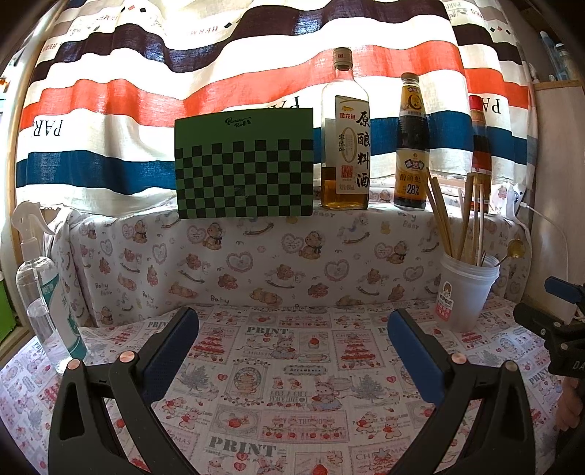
**Estimate, in the real 3D scene, the distance from pixel (328, 425) to pixel (264, 309). A rough figure will do. Say it as you would aloud.**
Two hundred six millimetres

**camera to pixel (328, 425) distance pls
A rough figure will do. Say it as you would aloud.**
One hundred forty-two millimetres

**Find the distance between pixel (314, 277) and the camera. A rough figure will do. Say it as you would aloud.**
Three hundred nine millimetres

**Of pixel (372, 349) and pixel (264, 309), which lies nearer to the camera?**
Pixel (372, 349)

**I'd like the distance from the camera to pixel (117, 347). A rough figure will do. Say it as you would aloud.**
Two hundred twenty-three millimetres

**Q: distance between pixel (354, 106) and pixel (372, 349)? A rough figure will do. Say it as you would aloud.**
Three hundred fifteen millimetres

**What is the distance between pixel (298, 253) and pixel (117, 347), measured point to point? A rough figure will do. Say it as you would aloud.**
Three hundred millimetres

